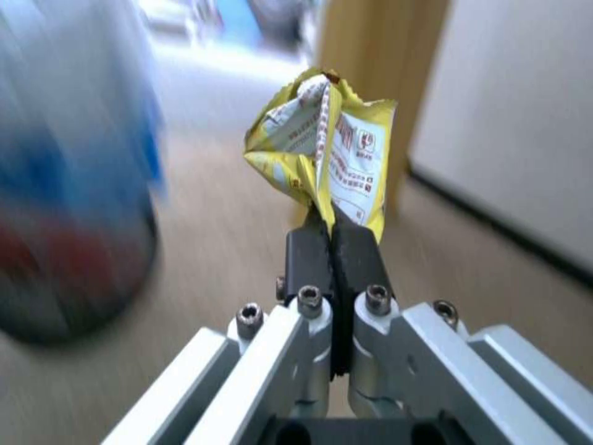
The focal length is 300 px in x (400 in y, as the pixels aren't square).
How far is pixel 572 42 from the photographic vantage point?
28.50 inches

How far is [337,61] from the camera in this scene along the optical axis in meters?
0.60

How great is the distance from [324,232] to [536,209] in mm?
928

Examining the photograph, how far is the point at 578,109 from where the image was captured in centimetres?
72.3

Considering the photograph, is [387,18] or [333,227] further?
[387,18]

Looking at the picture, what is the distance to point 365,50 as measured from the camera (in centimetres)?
63.9

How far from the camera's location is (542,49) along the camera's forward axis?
2.523ft

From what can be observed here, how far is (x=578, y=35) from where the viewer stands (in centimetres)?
71.6

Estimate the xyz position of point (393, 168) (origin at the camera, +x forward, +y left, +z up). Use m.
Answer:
(0.915, -0.291, 0.126)

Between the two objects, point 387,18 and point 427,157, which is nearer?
point 387,18

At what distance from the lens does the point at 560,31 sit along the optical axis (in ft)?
2.43

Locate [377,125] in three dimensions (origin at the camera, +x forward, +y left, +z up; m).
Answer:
(0.151, -0.040, 0.037)

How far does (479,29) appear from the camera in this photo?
878 millimetres

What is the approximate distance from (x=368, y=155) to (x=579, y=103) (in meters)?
0.89

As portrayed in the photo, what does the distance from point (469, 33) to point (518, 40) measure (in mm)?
137

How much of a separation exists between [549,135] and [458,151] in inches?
9.04

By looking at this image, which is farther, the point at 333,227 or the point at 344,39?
the point at 344,39

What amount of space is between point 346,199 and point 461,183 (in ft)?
3.13

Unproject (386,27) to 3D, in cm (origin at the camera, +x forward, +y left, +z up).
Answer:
(65.1, -19.5, 32.0)

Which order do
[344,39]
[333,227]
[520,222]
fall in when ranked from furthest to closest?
[520,222]
[344,39]
[333,227]

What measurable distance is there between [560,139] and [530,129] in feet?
0.22

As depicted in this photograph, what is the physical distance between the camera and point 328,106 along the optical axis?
0.429 ft

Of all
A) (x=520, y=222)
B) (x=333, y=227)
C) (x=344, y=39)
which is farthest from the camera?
(x=520, y=222)
